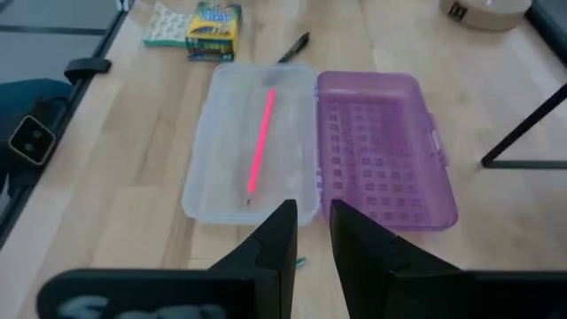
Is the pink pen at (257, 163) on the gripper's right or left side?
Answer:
To center on the pink pen at (257, 163), the arm must translate left.
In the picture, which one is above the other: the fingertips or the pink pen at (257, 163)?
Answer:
In the picture, the pink pen at (257, 163) is above the fingertips.
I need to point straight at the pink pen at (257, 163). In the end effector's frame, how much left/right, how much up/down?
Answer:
Aligning the claw with the pink pen at (257, 163) in gripper coordinates takes 4.3 centimetres left and 6.5 centimetres down.
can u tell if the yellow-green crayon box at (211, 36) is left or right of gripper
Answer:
Compared with the jaws, the yellow-green crayon box at (211, 36) is off to the left.
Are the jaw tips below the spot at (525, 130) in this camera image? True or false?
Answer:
True.
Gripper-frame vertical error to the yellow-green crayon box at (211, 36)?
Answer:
For the arm to point straight at the yellow-green crayon box at (211, 36), its up/down shift in the end effector's frame is 7.9 centimetres up.
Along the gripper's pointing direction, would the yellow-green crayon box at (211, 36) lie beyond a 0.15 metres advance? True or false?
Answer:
true
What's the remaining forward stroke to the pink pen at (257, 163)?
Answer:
Ignoring sideways offset, the pink pen at (257, 163) is ahead of the fingertips along the gripper's axis by 21.7 centimetres.
